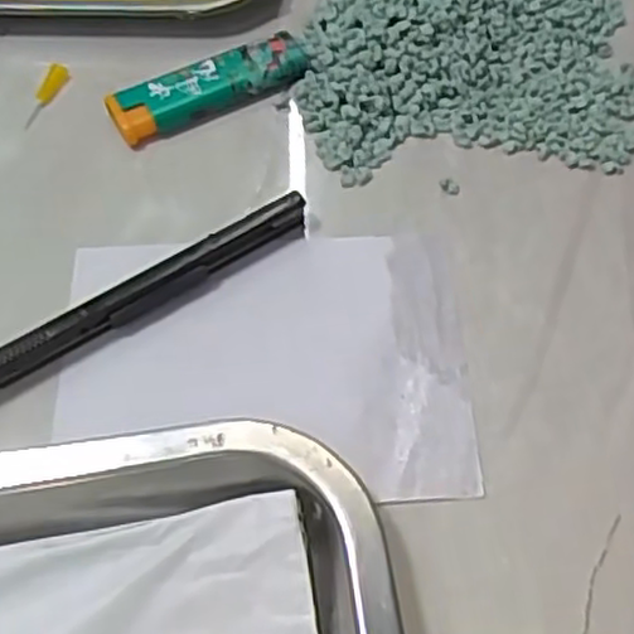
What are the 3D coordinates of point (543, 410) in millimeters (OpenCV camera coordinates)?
(74, 30, 281)

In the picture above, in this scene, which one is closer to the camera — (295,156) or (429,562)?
(429,562)

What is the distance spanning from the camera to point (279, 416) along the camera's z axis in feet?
0.93

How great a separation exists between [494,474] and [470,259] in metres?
0.08

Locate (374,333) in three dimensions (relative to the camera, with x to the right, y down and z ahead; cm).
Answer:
(2.0, 0.5, 29.5)

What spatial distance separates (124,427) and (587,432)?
0.485 feet

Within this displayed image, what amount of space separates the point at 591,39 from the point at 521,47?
34 millimetres

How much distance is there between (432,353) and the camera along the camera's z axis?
29.0cm

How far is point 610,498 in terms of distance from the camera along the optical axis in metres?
0.27

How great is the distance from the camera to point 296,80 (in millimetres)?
349

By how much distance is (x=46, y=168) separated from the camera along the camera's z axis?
33.5 centimetres

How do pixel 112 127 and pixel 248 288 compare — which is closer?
pixel 248 288

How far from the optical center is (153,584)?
24.8 centimetres

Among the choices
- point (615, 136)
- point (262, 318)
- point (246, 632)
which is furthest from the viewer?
point (615, 136)

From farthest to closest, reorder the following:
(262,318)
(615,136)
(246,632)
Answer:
1. (615,136)
2. (262,318)
3. (246,632)

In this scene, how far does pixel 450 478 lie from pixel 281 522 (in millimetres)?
55

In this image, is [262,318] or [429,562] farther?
[262,318]

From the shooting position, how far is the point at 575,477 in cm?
26.8

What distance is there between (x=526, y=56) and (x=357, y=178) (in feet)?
0.31

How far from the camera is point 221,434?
25.8cm

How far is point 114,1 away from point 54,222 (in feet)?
0.34

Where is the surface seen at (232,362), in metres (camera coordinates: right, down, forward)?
(-0.028, 0.015, 0.292)

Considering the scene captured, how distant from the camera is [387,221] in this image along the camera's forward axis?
0.32 m
